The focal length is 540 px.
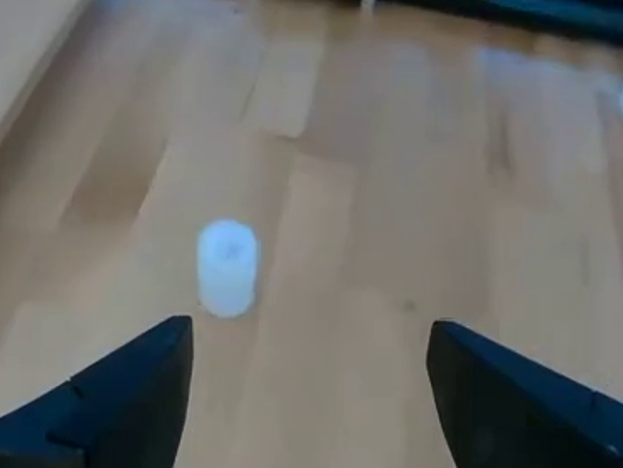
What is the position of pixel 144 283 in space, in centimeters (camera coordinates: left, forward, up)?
(10.4, 32.6, -3.0)

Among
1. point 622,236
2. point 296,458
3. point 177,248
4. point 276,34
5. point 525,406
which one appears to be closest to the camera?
point 525,406

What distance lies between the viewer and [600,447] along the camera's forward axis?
0.200 ft

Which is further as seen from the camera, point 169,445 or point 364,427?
point 364,427

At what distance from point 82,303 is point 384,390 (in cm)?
18.6

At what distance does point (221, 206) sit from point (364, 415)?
163 millimetres

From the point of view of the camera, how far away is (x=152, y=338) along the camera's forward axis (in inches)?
3.56

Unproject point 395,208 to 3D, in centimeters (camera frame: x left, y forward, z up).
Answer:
(-5.7, 38.5, 1.8)

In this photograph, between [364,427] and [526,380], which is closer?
[526,380]

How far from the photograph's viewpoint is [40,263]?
322 millimetres

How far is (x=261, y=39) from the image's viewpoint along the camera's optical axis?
463 millimetres

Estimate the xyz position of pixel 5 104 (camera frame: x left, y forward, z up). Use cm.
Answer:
(19.6, 33.0, 8.3)

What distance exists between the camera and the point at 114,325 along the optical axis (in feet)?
1.01

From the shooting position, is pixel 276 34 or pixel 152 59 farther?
pixel 276 34

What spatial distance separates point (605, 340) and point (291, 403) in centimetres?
20.5

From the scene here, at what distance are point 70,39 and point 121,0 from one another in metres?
0.06

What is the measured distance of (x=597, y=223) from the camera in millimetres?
406

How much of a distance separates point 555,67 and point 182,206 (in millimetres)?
351

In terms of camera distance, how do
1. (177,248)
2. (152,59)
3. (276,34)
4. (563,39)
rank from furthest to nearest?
1. (563,39)
2. (276,34)
3. (152,59)
4. (177,248)

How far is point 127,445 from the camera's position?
68mm

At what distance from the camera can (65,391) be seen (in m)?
0.07

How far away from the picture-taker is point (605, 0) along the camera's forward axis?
1.740ft

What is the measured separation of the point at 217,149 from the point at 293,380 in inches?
6.96
